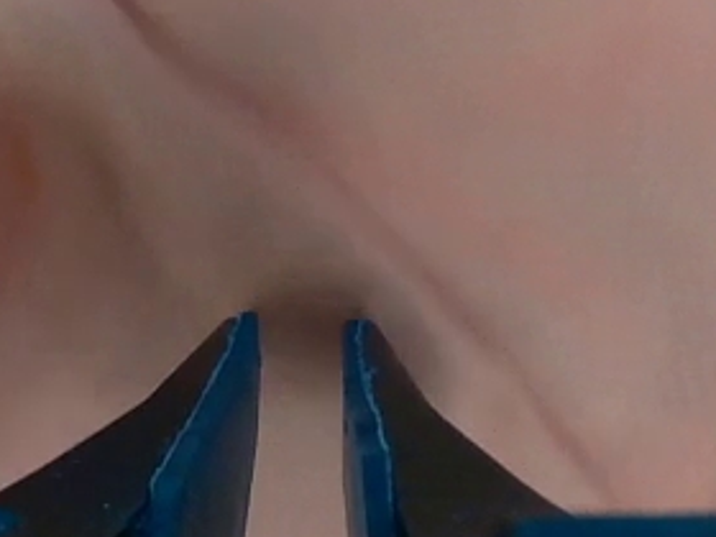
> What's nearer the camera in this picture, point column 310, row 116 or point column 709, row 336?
Point column 310, row 116.
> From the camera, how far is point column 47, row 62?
5.4 inches.
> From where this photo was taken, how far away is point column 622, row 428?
6.8 inches.
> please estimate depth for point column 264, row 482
6.8 inches.
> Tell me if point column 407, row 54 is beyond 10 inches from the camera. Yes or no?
No.
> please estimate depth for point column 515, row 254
6.1 inches.
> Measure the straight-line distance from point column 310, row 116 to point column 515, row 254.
1.5 inches.
